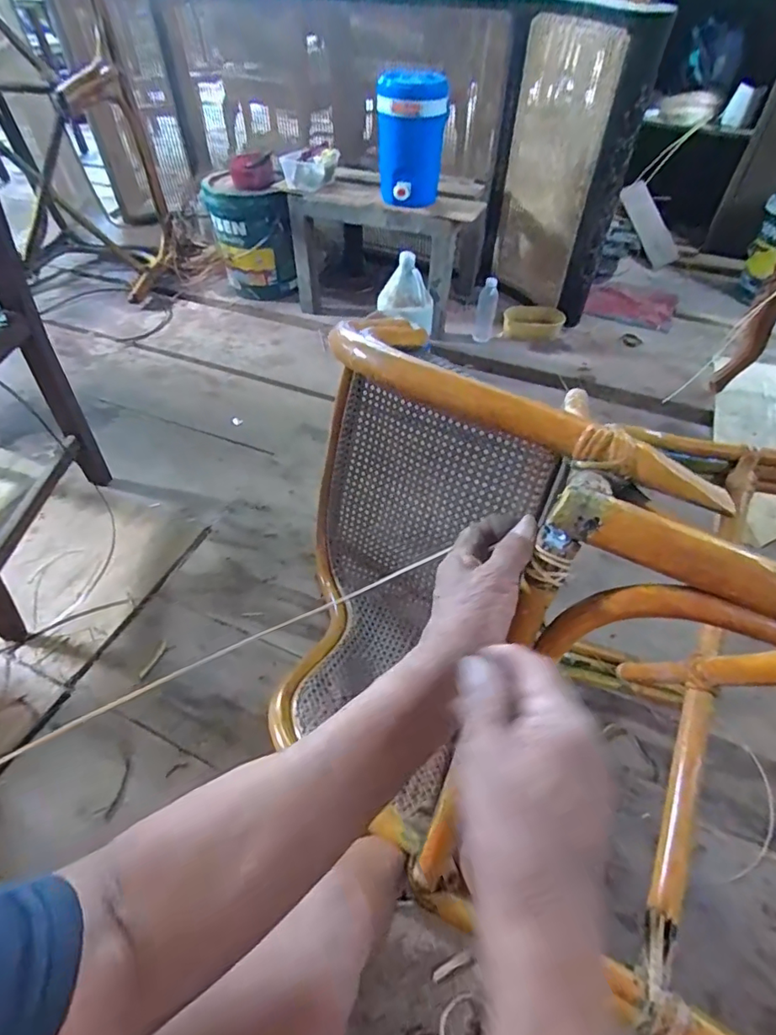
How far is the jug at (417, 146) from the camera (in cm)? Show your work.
Endpoints: (412, 68), (412, 207)
Actual size ≈ 35.9 cm
Apparent size = 207 − 68 = 139 px
Focal length ≈ 520 px
Distance from the camera = focal length × actual size / apparent size = 520 × 35.9 / 139 = 134.3 cm
